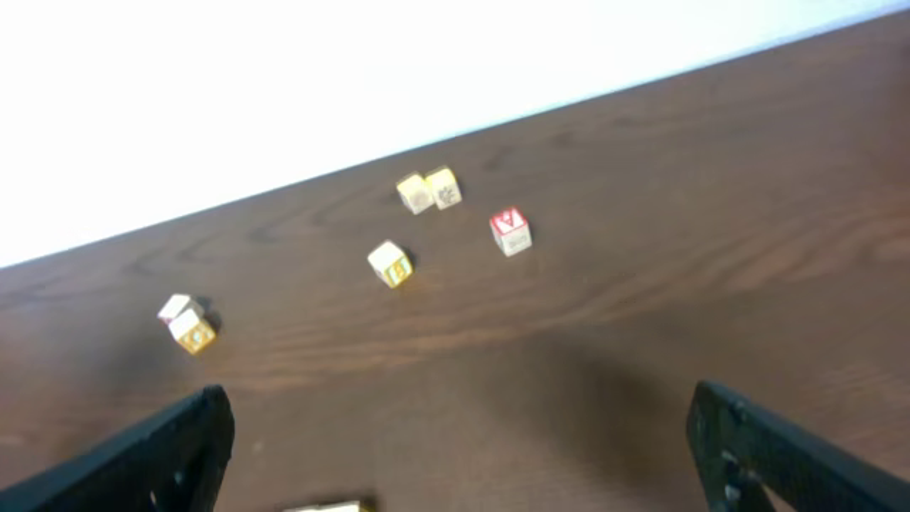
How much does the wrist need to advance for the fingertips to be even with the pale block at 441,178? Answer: 44 centimetres.
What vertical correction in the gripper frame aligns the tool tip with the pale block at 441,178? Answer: 7 centimetres down.
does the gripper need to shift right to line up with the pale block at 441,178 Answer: No.
